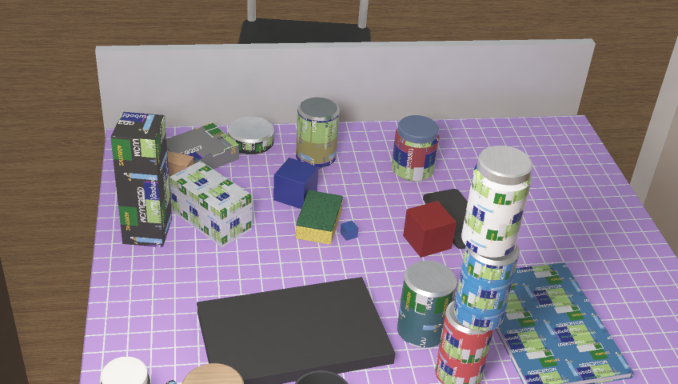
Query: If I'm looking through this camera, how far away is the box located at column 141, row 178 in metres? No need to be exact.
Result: 1.4
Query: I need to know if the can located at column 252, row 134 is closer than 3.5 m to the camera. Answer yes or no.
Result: Yes
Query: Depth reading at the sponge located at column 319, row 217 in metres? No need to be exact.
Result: 1.5
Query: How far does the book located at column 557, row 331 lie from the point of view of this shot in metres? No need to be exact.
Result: 1.3
